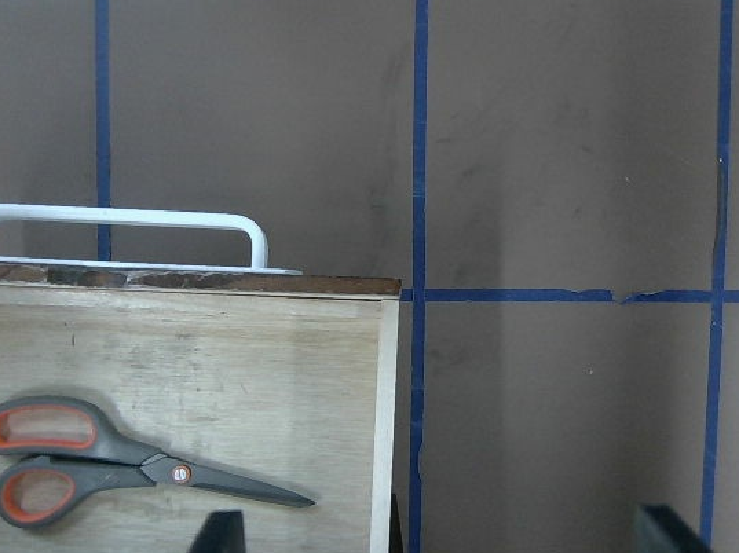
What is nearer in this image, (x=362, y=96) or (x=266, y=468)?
(x=266, y=468)

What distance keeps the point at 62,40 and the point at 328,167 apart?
0.731 feet

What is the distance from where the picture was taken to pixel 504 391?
1.656 ft

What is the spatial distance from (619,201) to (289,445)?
12.32 inches

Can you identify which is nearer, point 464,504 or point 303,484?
point 303,484

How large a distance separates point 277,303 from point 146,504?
157 mm

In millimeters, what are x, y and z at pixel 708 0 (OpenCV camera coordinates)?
(263, -215, 486)

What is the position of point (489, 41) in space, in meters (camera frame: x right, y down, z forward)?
(0.092, -0.181, 0.489)

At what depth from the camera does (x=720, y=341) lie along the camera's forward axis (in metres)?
0.501

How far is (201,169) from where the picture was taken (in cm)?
49.8

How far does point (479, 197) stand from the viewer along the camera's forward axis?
0.496m

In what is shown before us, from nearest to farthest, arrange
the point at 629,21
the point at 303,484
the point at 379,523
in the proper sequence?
the point at 379,523, the point at 303,484, the point at 629,21

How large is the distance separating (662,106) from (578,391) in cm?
23.4

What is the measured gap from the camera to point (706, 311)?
0.500m

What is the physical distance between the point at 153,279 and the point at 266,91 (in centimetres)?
22.3

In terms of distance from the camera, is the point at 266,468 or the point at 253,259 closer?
the point at 253,259

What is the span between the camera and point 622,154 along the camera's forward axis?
493 mm

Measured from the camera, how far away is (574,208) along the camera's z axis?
1.628 ft

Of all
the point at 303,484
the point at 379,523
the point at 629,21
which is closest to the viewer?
the point at 379,523

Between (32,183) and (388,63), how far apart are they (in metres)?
0.290

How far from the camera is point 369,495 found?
388mm

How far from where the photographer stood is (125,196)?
1.639 ft

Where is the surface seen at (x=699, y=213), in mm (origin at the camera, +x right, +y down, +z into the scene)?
(262, -50, 495)
